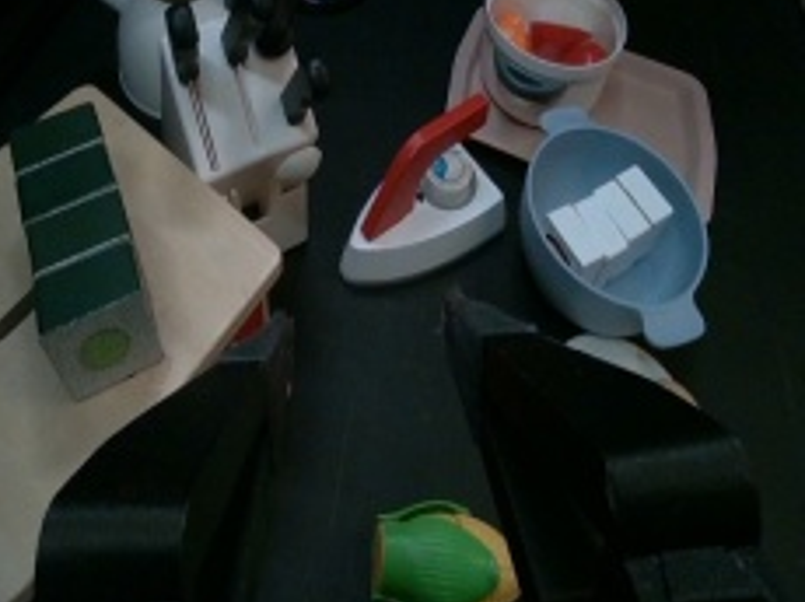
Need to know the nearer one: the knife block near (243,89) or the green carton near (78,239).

the green carton

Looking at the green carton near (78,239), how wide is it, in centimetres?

roughly 4.5 cm

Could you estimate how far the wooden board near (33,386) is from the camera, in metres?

roughly 0.265 m

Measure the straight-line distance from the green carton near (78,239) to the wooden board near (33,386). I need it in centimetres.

roughly 5.9 cm

